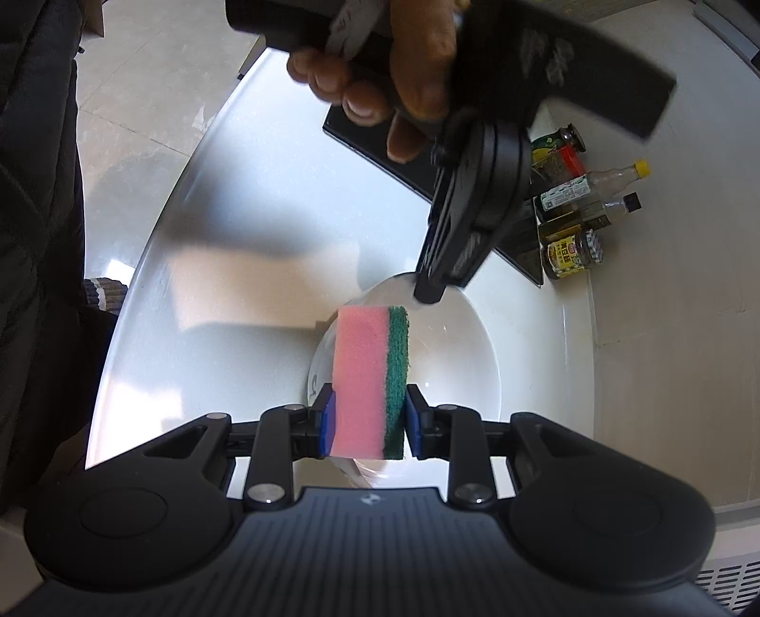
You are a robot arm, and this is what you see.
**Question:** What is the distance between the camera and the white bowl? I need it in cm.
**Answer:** Approx. 29.7 centimetres.

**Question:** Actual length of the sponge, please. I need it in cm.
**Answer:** Approx. 5.8 centimetres.

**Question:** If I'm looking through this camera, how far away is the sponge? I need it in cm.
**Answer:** Approx. 13.1 centimetres.

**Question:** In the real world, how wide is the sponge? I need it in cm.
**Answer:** Approx. 2.7 centimetres.

